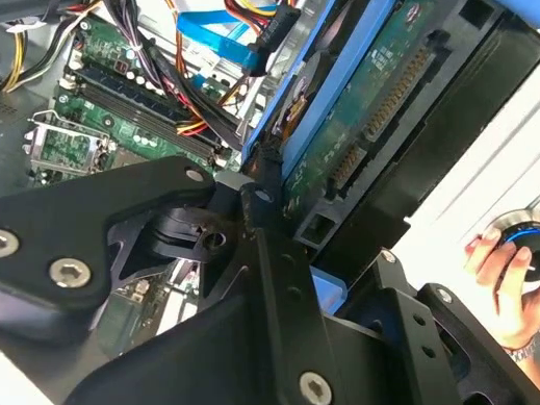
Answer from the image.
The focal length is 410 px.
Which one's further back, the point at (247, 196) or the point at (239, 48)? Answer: the point at (239, 48)
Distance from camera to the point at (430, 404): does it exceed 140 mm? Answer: no
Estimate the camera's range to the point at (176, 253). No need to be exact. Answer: 105 mm
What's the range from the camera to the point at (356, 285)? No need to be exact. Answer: 117 mm
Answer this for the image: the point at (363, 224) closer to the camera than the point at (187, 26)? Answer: yes
